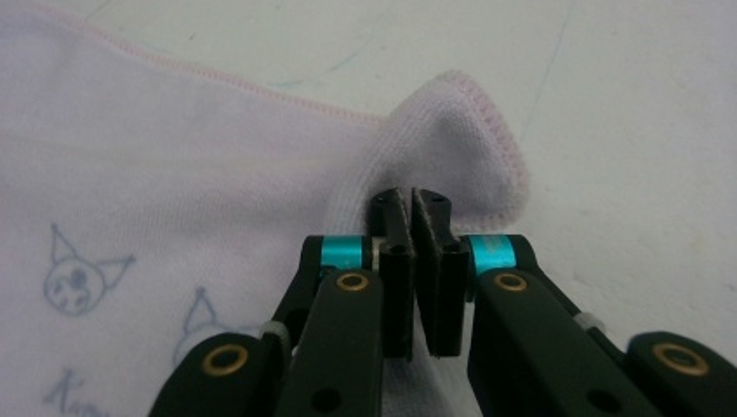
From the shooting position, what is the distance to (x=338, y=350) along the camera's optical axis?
0.054 metres

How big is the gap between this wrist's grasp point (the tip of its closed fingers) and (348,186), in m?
0.020

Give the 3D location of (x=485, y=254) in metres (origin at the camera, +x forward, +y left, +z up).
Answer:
(0.077, -0.024, -0.009)

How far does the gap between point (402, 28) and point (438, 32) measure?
15mm

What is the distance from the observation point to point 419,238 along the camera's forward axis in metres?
0.087

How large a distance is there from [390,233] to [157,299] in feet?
0.253

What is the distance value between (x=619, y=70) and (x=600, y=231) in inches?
2.70

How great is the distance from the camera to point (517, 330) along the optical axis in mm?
57

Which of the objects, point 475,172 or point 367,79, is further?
point 367,79

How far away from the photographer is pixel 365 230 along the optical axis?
9.9cm

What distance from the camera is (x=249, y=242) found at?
0.339ft

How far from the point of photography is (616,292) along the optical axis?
0.103 metres

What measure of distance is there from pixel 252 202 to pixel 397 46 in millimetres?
90

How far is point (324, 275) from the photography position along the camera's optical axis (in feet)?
0.258

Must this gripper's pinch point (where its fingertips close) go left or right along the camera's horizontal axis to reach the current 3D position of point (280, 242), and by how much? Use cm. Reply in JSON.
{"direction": "left", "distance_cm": 3.3}

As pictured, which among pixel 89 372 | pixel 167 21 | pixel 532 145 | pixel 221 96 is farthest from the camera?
pixel 167 21

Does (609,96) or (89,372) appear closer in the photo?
(89,372)

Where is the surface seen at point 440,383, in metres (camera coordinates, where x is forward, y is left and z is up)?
(0.082, -0.016, -0.038)

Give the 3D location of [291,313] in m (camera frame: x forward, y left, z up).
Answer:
(0.069, 0.014, -0.019)

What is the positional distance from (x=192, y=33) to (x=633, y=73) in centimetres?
18.0

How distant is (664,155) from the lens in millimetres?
121

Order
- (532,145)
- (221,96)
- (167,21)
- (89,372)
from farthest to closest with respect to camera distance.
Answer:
(167,21)
(221,96)
(532,145)
(89,372)

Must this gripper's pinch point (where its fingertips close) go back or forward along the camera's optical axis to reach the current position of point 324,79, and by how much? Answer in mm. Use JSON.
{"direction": "forward", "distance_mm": 35}

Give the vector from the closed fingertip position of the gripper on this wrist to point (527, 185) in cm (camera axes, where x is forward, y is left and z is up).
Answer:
(0.0, -3.9, 1.3)

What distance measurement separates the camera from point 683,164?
119 millimetres

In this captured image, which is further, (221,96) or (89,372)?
(221,96)

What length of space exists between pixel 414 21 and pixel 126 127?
0.404ft
